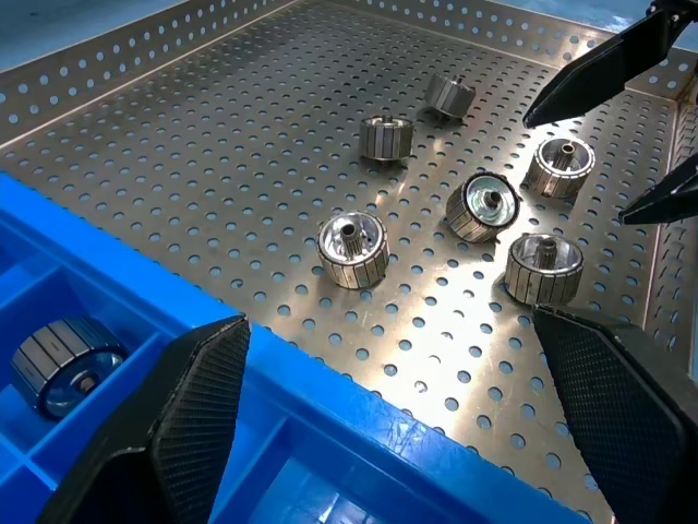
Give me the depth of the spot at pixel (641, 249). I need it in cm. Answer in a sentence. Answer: It's 28.2 centimeters away.
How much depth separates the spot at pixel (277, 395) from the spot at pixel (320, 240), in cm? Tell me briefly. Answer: Roughly 10.7 centimeters farther from the camera.
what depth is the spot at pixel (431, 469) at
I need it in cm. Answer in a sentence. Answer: It's roughly 11.7 centimeters from the lens.
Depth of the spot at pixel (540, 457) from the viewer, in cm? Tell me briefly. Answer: Looks like 19.0 centimeters.
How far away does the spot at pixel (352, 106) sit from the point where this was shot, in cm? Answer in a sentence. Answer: I'd estimate 38.3 centimeters.
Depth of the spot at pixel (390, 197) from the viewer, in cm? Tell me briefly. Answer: Depth: 30.4 centimeters.
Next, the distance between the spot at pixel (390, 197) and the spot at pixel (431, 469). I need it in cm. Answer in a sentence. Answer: The distance is about 21.4 centimeters.
